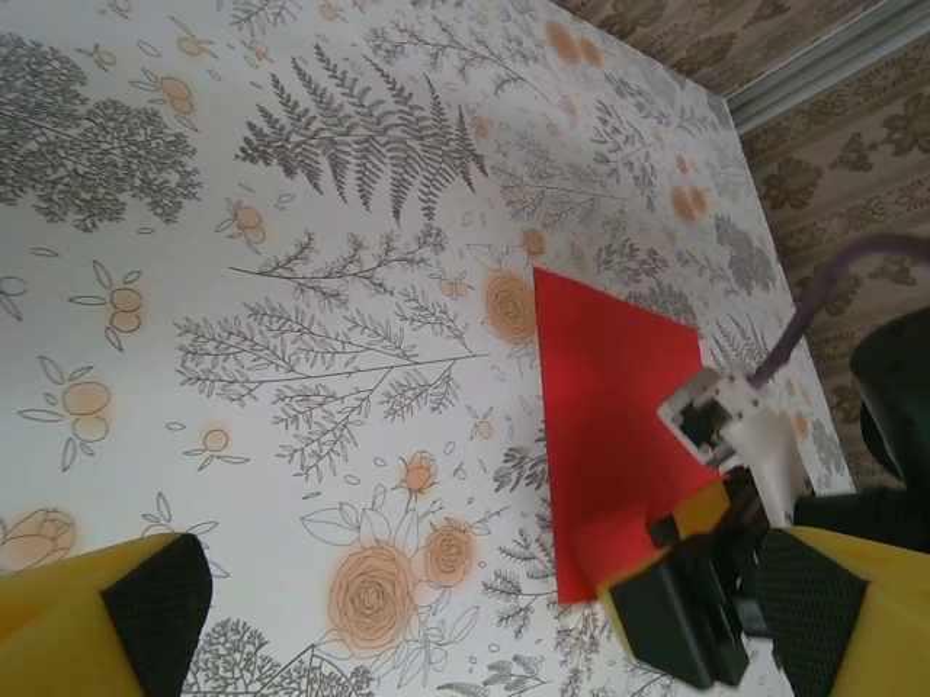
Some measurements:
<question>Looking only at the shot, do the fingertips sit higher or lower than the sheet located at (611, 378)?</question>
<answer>lower</answer>
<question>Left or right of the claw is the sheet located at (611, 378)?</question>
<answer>right</answer>
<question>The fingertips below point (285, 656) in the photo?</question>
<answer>no</answer>
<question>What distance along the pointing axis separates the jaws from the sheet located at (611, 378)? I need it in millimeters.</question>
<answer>262 mm</answer>
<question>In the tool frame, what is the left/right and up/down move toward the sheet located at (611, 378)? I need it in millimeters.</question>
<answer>right 91 mm; down 110 mm</answer>
